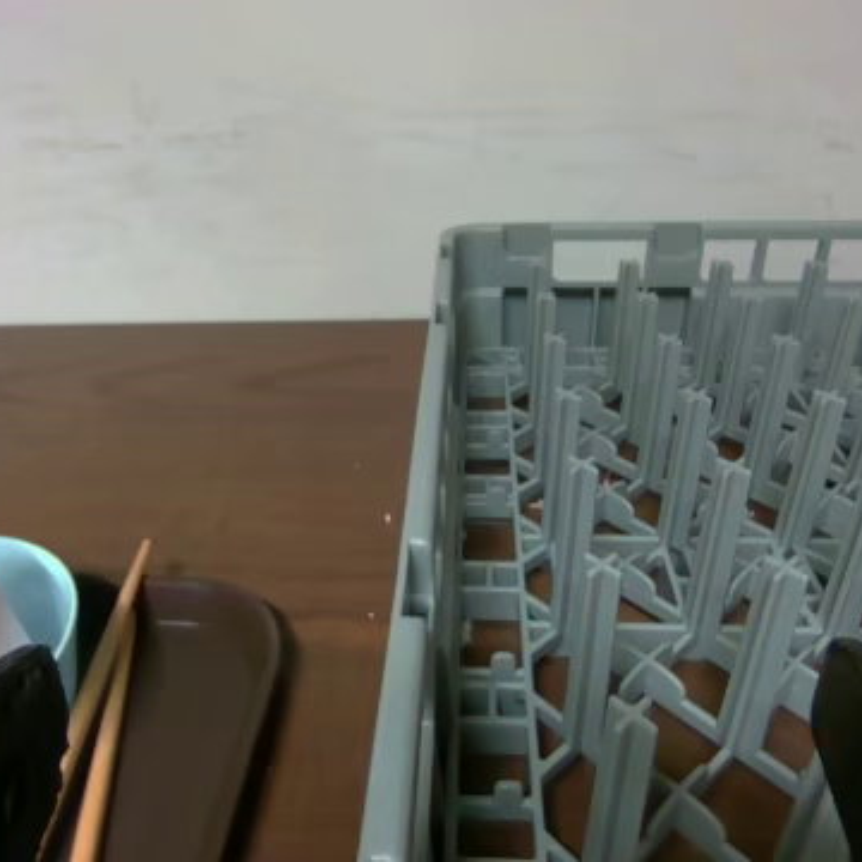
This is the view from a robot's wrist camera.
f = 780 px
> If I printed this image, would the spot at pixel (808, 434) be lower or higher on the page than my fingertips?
higher
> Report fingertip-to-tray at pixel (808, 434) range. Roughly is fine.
0.28 m
